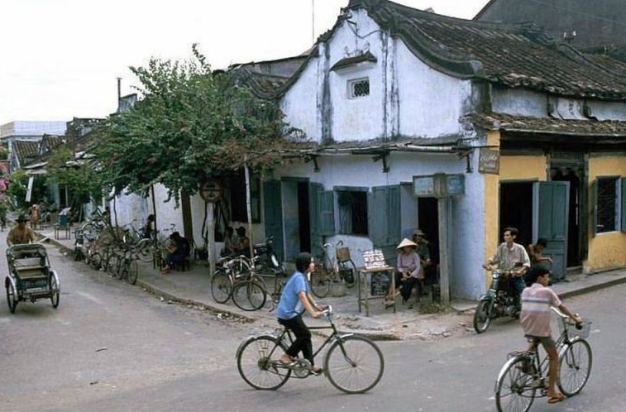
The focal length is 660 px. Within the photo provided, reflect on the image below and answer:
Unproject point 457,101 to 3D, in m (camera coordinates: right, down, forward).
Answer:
(2.75, -1.99, 12.53)

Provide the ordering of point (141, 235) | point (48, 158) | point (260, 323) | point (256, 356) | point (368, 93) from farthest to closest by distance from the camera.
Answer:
point (48, 158), point (141, 235), point (368, 93), point (260, 323), point (256, 356)

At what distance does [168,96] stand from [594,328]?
37.0 feet

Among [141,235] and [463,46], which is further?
[141,235]

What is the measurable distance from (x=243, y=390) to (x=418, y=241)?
578cm

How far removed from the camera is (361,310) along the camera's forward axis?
12.6 metres

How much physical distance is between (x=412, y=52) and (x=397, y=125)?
59.6 inches

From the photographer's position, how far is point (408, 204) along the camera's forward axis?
44.0 ft

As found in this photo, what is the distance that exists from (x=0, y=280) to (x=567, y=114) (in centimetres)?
1533

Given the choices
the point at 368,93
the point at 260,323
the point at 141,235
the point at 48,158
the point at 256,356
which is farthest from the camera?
the point at 48,158

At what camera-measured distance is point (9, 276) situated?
1404 cm

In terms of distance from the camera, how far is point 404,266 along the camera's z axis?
1237 cm

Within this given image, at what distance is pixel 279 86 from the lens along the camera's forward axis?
18939 mm

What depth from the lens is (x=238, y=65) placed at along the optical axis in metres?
18.9

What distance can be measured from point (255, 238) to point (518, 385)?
12.8 metres

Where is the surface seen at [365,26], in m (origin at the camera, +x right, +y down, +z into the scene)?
(1.15, -3.90, 14.42)

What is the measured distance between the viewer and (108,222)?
22.7 metres

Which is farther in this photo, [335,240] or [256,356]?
[335,240]

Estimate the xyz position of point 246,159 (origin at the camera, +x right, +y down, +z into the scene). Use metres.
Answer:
(-1.45, -1.03, 14.68)

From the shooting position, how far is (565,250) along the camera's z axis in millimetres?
13811

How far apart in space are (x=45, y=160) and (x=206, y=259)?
88.5 feet

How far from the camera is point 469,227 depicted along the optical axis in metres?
12.3

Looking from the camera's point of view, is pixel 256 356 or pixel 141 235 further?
pixel 141 235
